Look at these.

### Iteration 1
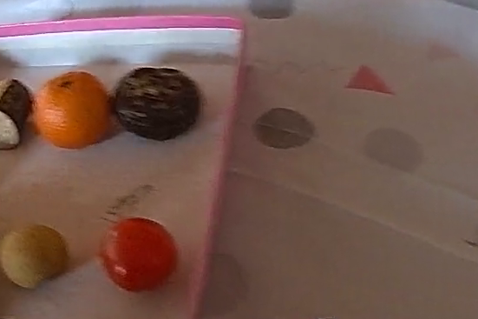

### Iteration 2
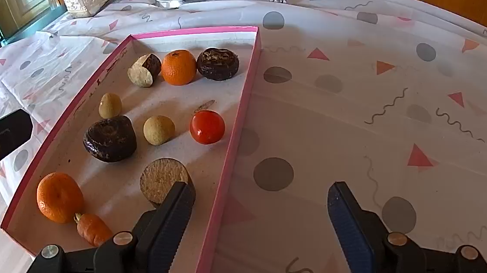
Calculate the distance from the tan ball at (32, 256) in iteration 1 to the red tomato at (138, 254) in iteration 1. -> Looks like 4.4 centimeters.
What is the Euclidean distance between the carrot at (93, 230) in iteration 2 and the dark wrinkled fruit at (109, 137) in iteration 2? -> Just about 8.3 centimeters.
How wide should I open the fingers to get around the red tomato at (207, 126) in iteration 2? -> It measures about 3.0 centimeters.
